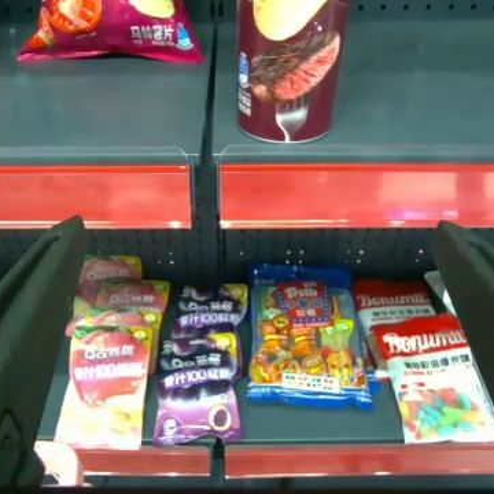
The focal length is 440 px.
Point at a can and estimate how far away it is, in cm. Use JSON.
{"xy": [291, 29], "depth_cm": 23.8}
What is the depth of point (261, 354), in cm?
61.0
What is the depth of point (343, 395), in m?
0.57
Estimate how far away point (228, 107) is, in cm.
32.3
